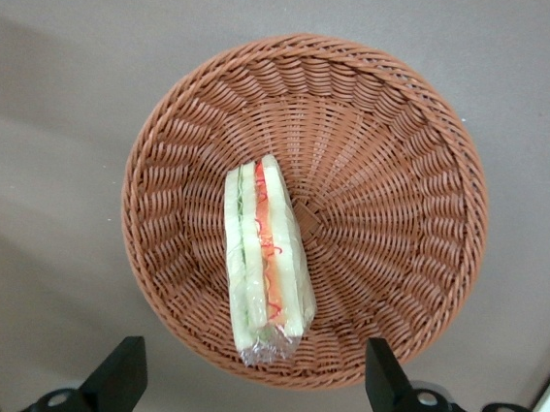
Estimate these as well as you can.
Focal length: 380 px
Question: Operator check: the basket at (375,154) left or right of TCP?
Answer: right

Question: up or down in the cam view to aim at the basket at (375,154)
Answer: up

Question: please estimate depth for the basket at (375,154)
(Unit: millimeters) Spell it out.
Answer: three hundred eighteen millimetres

